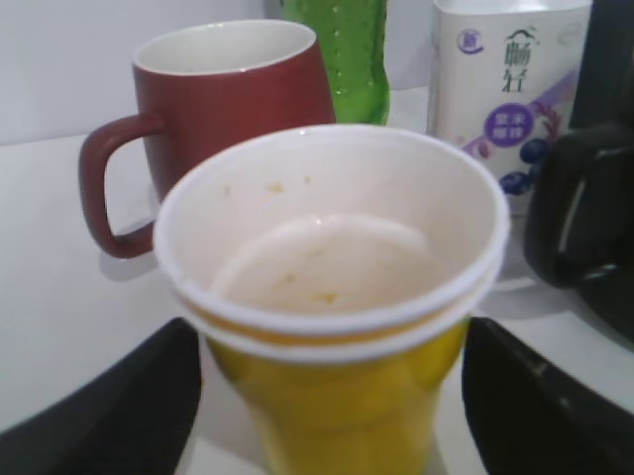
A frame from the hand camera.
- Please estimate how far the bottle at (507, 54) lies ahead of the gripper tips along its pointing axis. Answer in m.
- Still 0.097 metres.
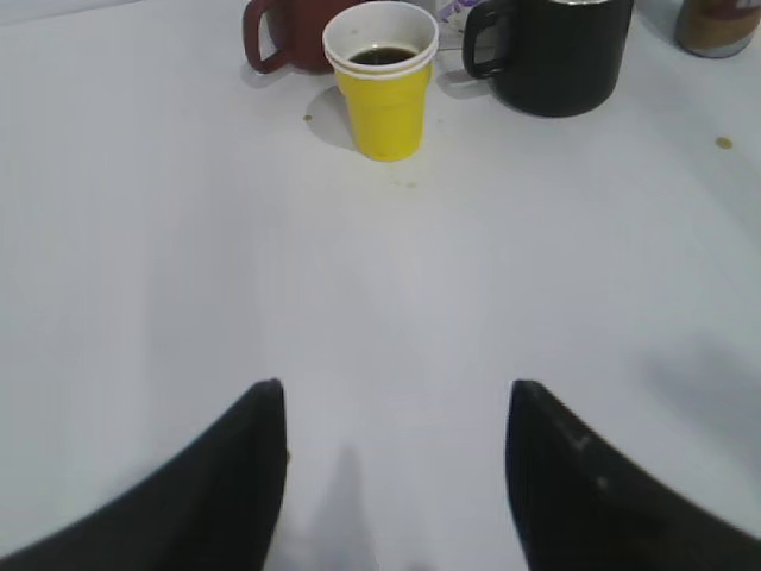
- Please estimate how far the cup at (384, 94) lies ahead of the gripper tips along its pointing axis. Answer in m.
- Still 0.268 metres.
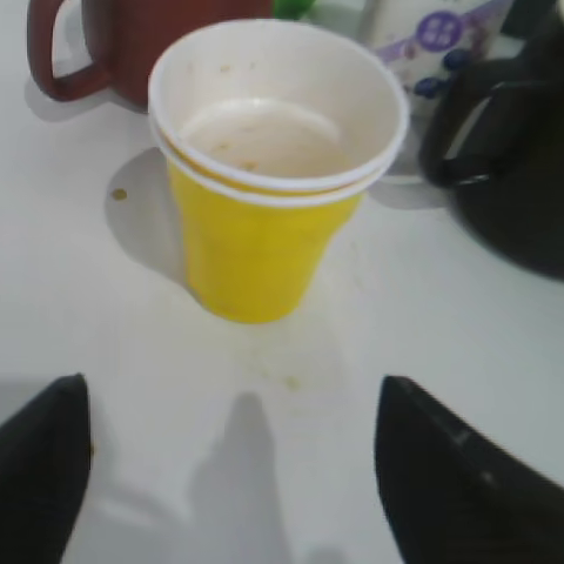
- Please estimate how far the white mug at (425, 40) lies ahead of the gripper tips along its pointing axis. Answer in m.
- Still 0.171 metres.
